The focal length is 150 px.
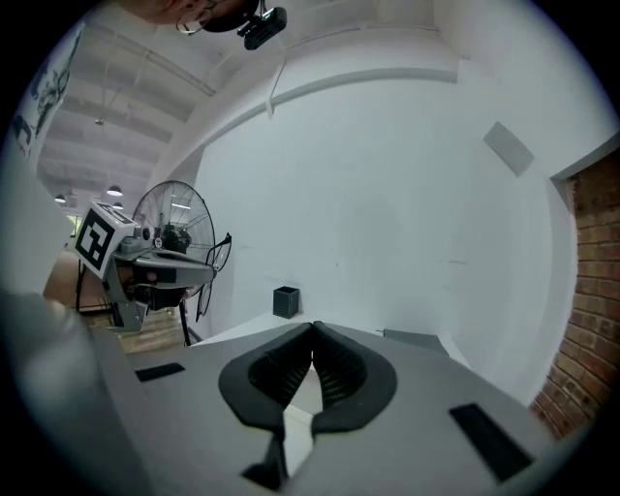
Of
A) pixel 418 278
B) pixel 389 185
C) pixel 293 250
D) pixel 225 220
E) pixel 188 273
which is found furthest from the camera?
pixel 225 220

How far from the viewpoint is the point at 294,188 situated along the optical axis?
755mm

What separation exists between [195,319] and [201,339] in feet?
0.757

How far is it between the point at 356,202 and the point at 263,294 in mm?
699

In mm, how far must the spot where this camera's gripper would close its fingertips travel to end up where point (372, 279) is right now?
540

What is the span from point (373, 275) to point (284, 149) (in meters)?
0.875

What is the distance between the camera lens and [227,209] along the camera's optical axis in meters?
1.003

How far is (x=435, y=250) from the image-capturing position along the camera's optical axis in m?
0.475

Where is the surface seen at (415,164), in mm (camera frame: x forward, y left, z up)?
(512, -454, 363)

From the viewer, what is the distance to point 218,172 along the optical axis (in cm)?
112.1

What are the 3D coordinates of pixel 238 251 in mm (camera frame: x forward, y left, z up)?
(913, 484, -31)

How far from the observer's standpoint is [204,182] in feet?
4.024

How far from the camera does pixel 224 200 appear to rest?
40.56 inches

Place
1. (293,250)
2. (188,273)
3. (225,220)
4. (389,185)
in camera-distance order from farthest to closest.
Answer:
1. (225,220)
2. (293,250)
3. (389,185)
4. (188,273)

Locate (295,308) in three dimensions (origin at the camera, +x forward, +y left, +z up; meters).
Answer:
(0.681, 0.077, -0.303)

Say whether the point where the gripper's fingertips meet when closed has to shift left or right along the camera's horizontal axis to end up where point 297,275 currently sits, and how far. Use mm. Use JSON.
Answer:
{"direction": "left", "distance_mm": 61}

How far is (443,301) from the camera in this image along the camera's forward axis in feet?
1.468

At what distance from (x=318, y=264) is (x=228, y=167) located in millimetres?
1134

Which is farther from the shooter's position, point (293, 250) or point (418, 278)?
point (293, 250)

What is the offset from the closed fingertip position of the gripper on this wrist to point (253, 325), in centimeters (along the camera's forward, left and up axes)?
(44.9, 24.1, -28.1)

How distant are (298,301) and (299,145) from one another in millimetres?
875

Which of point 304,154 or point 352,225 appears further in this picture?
point 304,154

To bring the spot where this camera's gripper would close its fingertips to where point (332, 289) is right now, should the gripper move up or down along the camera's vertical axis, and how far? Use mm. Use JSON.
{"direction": "down", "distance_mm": 139}

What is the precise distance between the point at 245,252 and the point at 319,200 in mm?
562

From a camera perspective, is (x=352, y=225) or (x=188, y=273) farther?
(x=352, y=225)

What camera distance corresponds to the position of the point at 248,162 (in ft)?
3.098

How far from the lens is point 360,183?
0.610 metres
